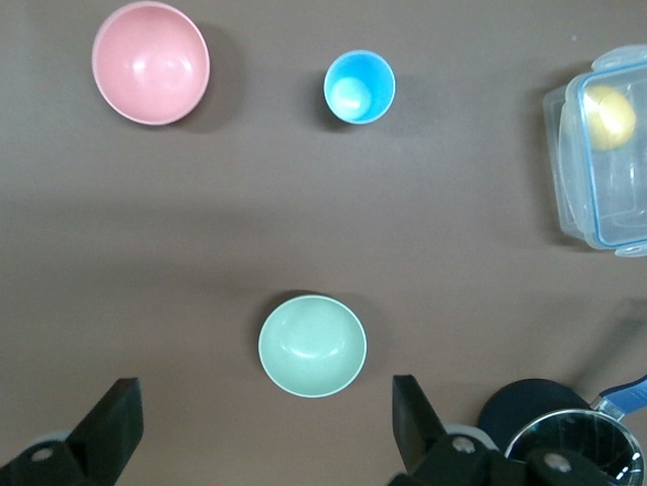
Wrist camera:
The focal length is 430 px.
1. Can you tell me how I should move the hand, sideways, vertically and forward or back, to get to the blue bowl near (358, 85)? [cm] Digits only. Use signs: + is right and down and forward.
[8.8, -18.6, 36.8]
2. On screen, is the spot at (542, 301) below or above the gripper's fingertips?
above
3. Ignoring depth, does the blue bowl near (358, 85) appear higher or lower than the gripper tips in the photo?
higher
